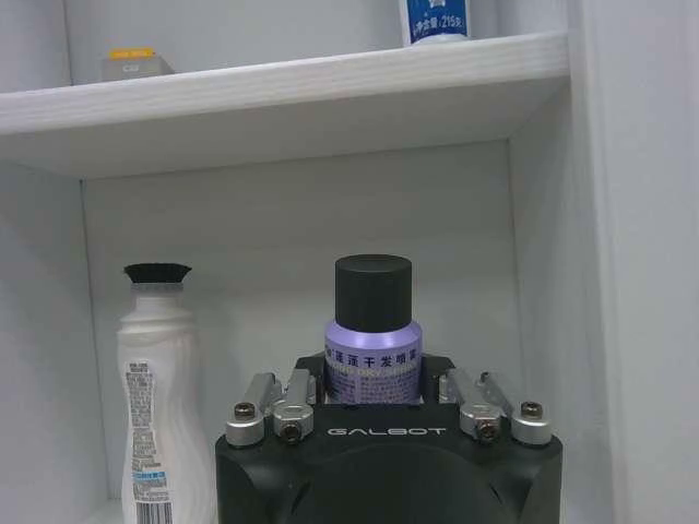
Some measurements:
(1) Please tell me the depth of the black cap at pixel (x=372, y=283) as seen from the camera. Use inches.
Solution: I'd say 6.9 in.
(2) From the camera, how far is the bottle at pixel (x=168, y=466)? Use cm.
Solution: Estimated at 21.4 cm.
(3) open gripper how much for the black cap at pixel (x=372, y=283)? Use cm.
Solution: Around 3.2 cm, I'd say.
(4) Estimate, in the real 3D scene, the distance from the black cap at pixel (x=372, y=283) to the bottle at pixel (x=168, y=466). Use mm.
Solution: I get 142 mm.
